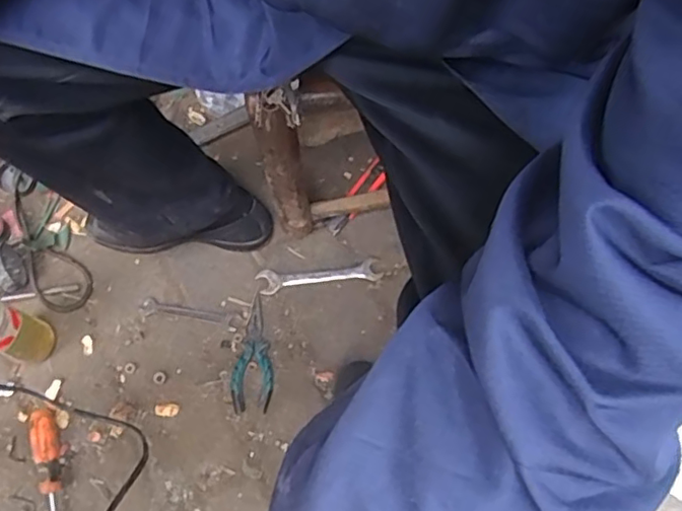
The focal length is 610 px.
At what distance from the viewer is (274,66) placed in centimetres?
48.3

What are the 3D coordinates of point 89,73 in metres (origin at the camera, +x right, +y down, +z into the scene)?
(-0.209, -0.152, 0.504)

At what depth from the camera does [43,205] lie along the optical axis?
3.034 ft

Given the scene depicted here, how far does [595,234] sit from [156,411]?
0.717m

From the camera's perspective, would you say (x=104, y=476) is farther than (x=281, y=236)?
No

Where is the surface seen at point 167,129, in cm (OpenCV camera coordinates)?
(-18.8, -13.7, 66.0)

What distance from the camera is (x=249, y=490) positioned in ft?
2.554

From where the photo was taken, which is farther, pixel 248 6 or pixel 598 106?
pixel 248 6

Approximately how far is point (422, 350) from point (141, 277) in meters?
0.687

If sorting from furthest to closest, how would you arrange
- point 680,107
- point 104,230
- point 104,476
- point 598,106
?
point 104,230 → point 104,476 → point 598,106 → point 680,107

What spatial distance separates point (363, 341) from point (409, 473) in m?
0.606

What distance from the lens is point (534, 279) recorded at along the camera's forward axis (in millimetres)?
244

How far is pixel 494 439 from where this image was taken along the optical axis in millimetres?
245

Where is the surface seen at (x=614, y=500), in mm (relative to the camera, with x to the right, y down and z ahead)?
(112, 101, 250)

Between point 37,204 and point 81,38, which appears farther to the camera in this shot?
point 37,204

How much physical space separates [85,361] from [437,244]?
24.65 inches

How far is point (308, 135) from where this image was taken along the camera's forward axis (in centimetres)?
70.4

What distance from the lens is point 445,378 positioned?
0.872 feet

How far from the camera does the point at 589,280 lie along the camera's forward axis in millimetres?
222

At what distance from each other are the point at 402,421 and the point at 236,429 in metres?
0.587

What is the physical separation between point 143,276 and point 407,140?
0.553 meters

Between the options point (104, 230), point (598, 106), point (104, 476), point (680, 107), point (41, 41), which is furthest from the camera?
point (104, 230)

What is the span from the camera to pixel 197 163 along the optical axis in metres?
0.708
